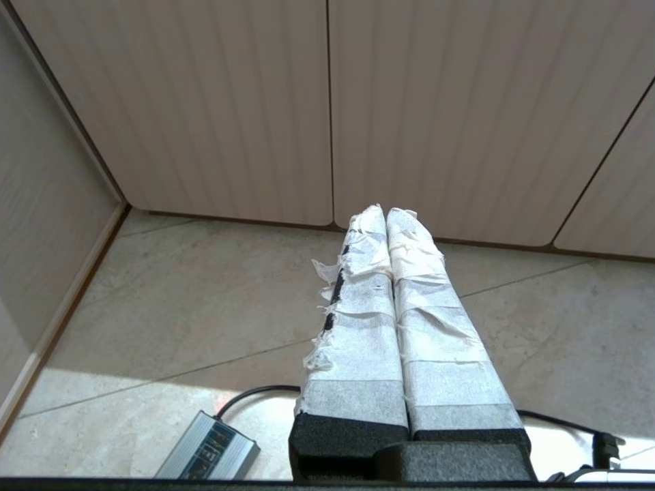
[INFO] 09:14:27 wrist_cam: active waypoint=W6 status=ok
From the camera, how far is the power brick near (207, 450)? about 26in
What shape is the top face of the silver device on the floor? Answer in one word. Rectangular
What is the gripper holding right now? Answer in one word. Nothing
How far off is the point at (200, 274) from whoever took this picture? about 36in
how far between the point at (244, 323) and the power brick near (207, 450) about 9in
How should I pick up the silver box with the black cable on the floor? Grip it by its metal body rather than pulling on the cable.
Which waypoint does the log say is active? Waypoint W6
